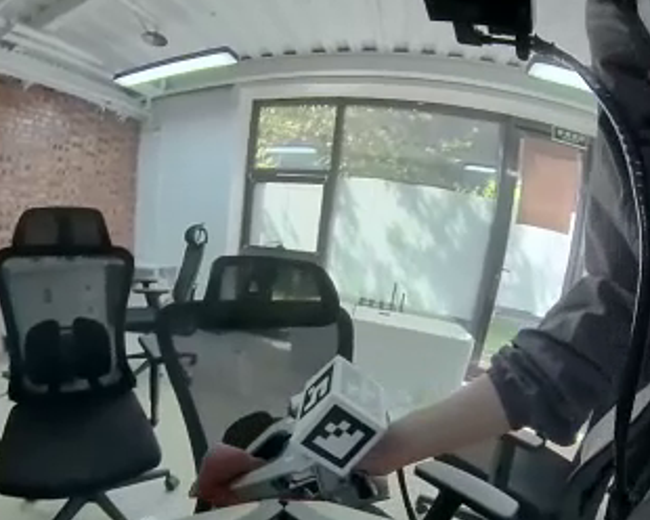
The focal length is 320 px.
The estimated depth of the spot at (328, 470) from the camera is 0.26 m.
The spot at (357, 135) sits 3.36 m from the camera.
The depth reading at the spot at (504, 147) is 3.02 m.
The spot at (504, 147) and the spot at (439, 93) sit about 0.80 m from each other.
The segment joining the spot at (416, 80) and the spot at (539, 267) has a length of 2.07 m.
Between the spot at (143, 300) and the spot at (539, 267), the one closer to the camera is the spot at (143, 300).
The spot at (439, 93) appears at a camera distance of 2.96 m.
